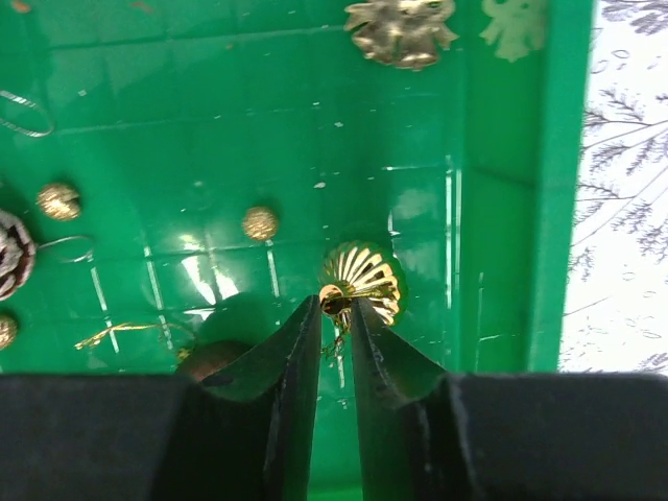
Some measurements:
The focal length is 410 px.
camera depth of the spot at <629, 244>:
7.2 inches.
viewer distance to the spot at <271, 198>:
6.7 inches.
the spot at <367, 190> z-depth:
6.7 inches.
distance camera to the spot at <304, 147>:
6.4 inches.
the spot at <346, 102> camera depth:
6.2 inches.
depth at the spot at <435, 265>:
7.1 inches.
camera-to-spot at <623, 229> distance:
7.1 inches.
